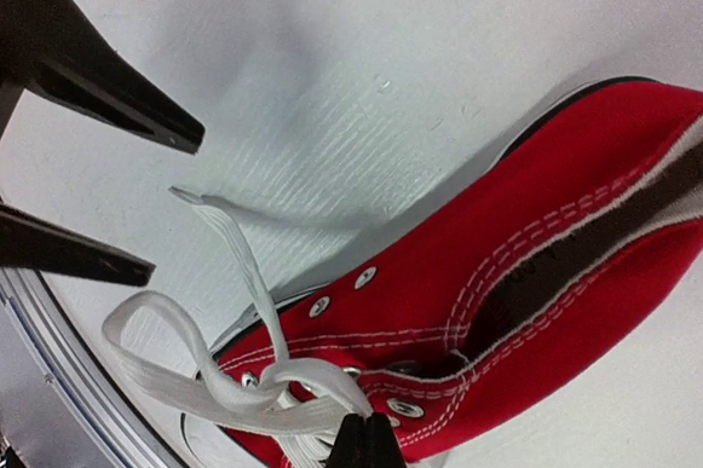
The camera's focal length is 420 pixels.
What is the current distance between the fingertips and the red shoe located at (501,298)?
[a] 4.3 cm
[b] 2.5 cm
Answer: a
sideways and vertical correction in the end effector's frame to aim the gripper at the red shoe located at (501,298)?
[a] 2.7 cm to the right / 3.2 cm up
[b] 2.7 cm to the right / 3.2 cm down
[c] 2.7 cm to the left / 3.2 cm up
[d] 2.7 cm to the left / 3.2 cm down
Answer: a
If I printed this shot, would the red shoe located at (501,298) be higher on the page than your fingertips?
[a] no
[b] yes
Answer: b
